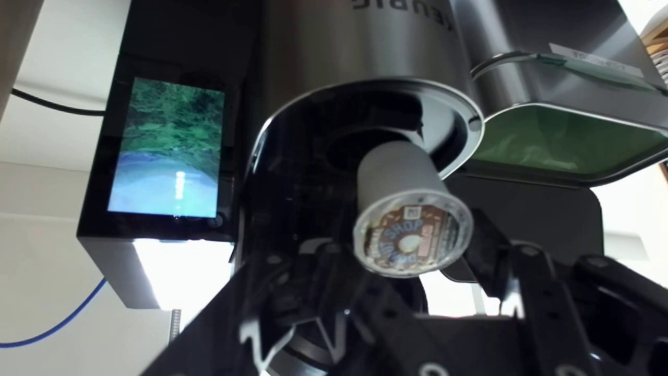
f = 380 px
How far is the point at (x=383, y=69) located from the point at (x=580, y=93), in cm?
Just about 25.1 cm.
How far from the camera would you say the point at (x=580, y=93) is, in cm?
Its depth is about 32.2 cm.
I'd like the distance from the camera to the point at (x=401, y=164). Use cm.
I'd say 16.4 cm.
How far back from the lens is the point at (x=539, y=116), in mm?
Depth: 440 mm.
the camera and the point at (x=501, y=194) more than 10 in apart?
Yes.
